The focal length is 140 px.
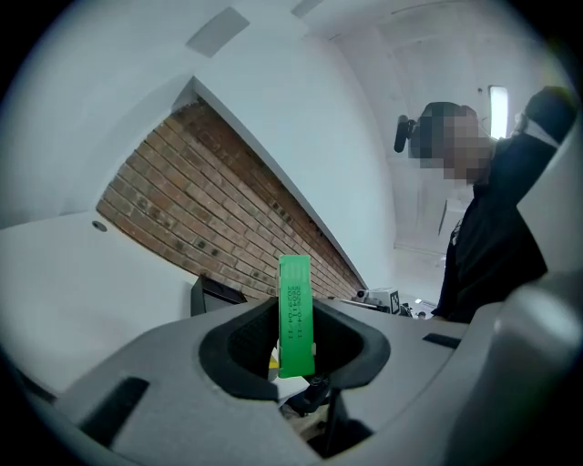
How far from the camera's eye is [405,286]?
3.482 meters

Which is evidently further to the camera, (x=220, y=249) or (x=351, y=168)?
(x=351, y=168)

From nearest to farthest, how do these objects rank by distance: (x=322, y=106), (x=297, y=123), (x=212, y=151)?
1. (x=212, y=151)
2. (x=297, y=123)
3. (x=322, y=106)

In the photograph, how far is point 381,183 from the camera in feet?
5.516

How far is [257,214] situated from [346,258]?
1027 millimetres

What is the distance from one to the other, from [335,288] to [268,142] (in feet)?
5.268

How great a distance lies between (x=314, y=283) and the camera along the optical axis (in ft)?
4.037

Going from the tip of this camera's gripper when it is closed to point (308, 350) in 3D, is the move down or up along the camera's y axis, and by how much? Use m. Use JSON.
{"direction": "down", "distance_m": 0.034}

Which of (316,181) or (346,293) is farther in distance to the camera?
(346,293)

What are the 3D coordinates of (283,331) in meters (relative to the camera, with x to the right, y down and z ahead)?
(-0.005, 0.073, 0.084)

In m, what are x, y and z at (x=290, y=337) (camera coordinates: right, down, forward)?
(0.000, 0.077, 0.083)

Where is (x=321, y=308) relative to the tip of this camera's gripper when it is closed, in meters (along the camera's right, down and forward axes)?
(0.014, 0.003, -0.022)

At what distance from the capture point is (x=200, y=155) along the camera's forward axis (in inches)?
20.79

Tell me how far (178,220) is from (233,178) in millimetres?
334

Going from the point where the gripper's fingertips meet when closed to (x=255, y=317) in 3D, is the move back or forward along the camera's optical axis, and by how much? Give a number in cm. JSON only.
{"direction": "back", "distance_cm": 3.5}

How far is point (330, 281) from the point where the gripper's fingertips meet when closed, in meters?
1.462

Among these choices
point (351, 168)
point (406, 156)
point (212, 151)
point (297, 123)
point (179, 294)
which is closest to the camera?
point (179, 294)

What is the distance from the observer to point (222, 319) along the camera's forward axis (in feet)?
0.218

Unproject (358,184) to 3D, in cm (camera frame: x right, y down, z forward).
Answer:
(64.8, -43.6, 120.4)

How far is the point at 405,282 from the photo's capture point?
3.433 metres

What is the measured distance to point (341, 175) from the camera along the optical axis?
991 millimetres

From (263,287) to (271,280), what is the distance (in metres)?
0.071

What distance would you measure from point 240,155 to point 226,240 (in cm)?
45.5

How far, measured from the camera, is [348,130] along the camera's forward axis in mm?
994

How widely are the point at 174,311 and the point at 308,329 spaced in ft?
1.538

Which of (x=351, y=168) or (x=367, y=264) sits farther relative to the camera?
(x=367, y=264)

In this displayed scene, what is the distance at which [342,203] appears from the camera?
1.049 meters
